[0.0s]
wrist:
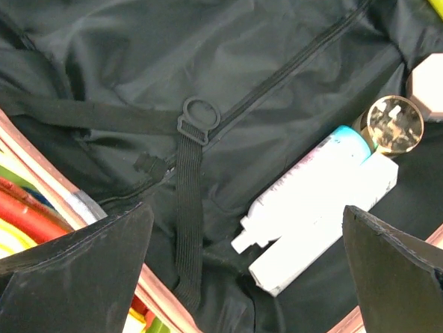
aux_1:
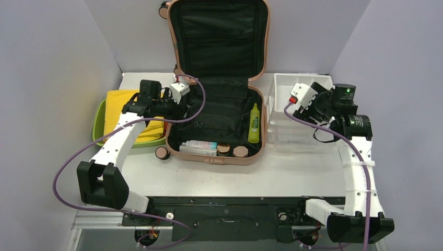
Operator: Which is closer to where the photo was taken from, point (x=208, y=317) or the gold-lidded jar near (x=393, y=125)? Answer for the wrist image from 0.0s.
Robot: Point (x=208, y=317) is closest.
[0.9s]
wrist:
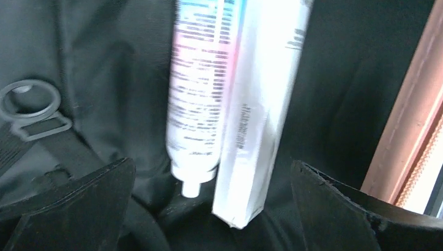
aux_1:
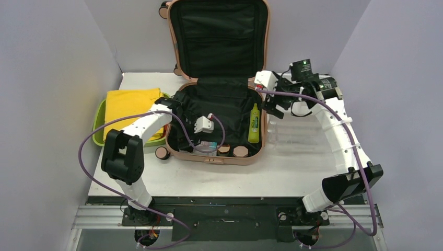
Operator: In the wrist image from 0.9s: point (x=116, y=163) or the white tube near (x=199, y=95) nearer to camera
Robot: That would be point (x=116, y=163).
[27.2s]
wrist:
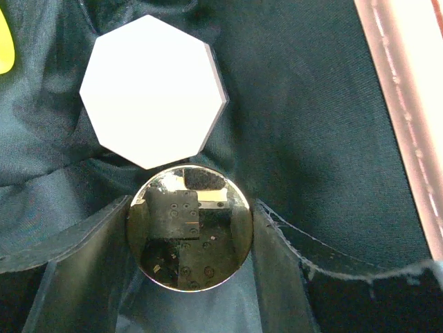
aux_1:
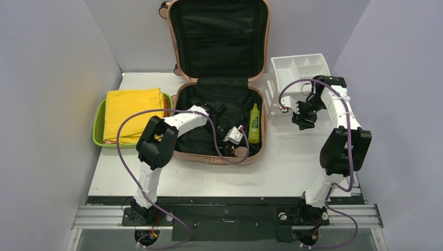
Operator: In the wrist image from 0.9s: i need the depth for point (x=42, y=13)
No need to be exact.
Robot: Roughly 7 inches from the viewpoint.
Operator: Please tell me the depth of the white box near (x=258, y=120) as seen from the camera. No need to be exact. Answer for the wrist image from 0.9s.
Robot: Roughly 6 inches from the viewpoint.
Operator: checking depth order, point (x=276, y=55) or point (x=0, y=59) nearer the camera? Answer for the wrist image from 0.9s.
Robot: Point (x=276, y=55), it seems.
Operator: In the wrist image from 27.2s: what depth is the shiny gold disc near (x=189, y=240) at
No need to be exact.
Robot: It's 5 inches away.
